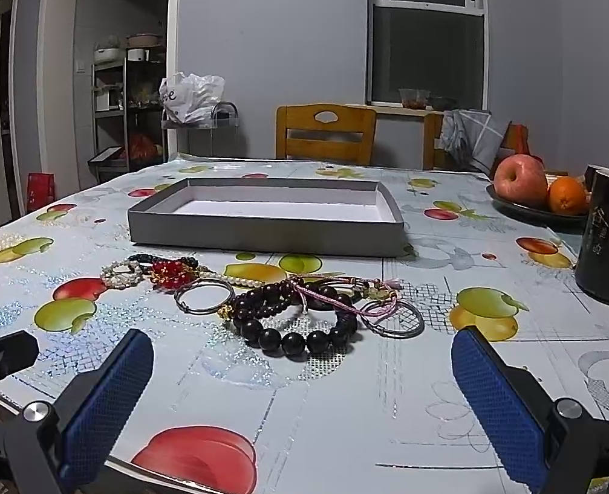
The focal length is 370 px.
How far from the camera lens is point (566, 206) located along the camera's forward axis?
46.1 cm

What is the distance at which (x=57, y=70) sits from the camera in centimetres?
195.0

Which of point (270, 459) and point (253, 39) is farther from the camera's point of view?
point (253, 39)

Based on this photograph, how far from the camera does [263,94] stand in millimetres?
1555

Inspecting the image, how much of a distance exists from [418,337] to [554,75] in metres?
1.624

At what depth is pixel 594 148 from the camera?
100.5cm

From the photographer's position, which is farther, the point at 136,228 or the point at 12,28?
the point at 12,28

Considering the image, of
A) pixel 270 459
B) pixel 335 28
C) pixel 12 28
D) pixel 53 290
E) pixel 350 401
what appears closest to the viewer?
pixel 270 459

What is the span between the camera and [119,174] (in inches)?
102.05

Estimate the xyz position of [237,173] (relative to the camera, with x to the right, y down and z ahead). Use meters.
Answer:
(-0.139, -0.154, 0.763)

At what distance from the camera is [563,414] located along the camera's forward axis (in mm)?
63

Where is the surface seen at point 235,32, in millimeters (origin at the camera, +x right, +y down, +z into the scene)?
(-312, -975, 1472)

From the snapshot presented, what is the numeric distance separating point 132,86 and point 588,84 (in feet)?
9.180

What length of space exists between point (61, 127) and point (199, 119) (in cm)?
151.8

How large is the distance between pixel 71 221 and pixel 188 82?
112.0 centimetres

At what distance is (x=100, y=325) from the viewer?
0.238 m

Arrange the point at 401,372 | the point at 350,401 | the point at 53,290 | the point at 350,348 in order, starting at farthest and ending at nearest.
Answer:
the point at 53,290, the point at 350,348, the point at 401,372, the point at 350,401

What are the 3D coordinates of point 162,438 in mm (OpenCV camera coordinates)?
(-66, 92, 151)

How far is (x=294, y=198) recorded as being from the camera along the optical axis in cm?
54.6

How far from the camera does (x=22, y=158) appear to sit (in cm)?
210.6

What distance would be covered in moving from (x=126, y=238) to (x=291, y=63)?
1.340 meters

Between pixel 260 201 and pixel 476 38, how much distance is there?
1423 millimetres

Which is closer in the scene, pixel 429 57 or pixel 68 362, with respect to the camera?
pixel 68 362
